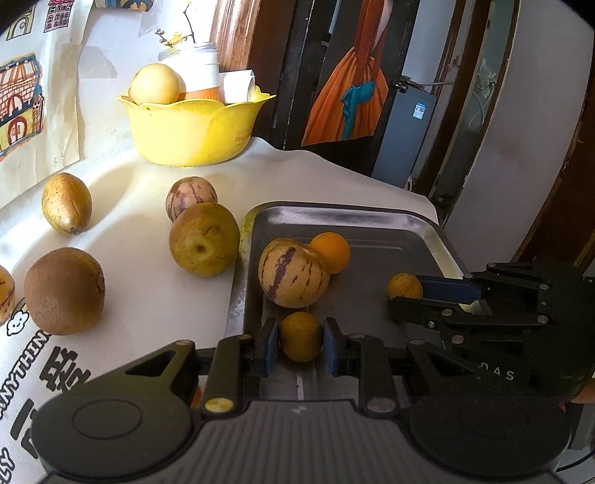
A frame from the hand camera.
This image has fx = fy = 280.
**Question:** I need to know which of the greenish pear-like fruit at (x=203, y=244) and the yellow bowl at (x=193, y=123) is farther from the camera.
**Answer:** yellow bowl

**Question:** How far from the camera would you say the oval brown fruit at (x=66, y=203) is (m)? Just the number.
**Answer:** 0.171

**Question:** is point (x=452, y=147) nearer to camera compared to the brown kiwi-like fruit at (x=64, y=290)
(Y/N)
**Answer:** N

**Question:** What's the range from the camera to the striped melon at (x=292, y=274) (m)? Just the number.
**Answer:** 0.162

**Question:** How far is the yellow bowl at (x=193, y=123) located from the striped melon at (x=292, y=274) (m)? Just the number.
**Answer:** 0.214

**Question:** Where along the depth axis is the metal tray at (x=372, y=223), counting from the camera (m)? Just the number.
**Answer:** 0.278

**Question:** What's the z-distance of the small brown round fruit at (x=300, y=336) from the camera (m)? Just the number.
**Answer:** 0.138

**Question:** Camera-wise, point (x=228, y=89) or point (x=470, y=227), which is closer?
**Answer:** point (x=228, y=89)

